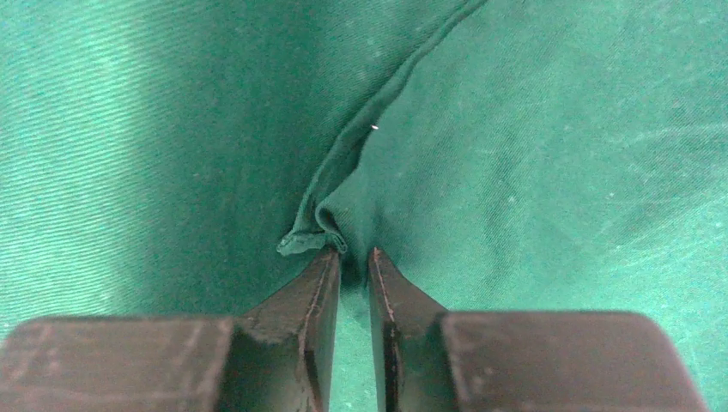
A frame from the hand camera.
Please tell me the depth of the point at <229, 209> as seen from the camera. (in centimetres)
14.1 cm from the camera.
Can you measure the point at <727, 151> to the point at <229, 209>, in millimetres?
Just about 184 mm.
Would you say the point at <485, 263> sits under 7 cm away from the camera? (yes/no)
No.
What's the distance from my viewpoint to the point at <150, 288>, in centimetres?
I'd estimate 14.4 cm.
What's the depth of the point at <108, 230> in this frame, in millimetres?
Roughly 135 mm.
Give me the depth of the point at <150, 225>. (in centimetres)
That's 13.7 cm.
